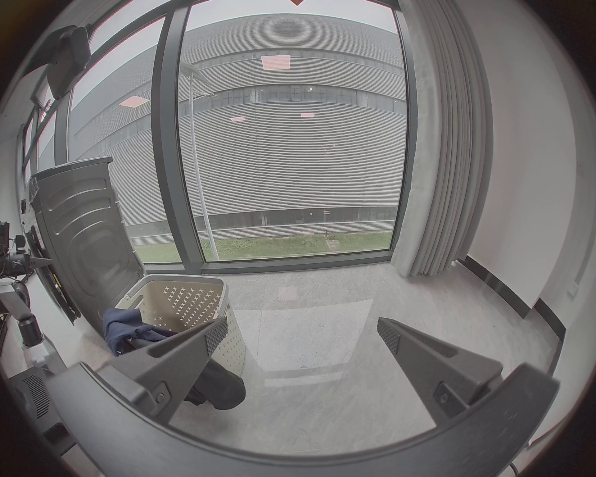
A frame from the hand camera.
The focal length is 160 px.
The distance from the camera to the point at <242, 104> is 70.3 centimeters.
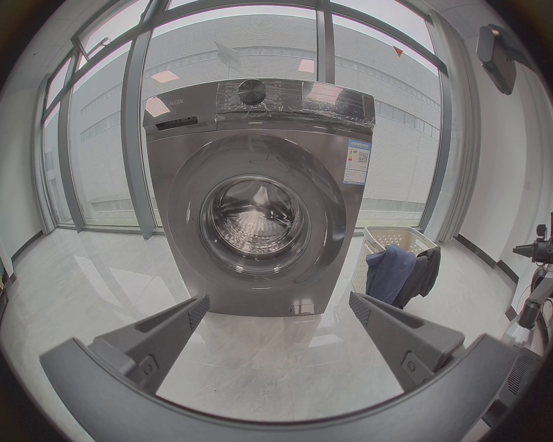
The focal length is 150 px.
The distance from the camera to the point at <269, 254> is 46.9 centimeters.
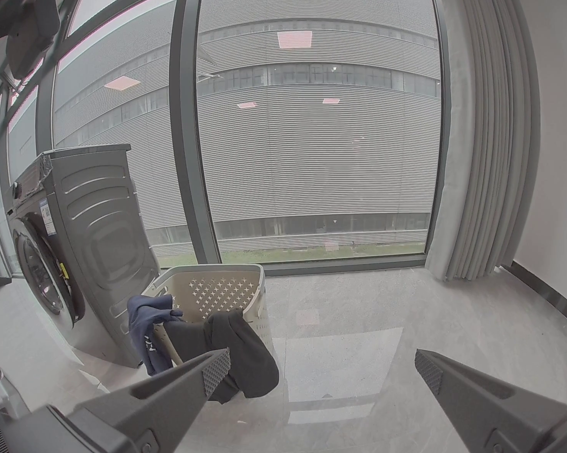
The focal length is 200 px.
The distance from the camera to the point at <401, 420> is 34.8 centimeters.
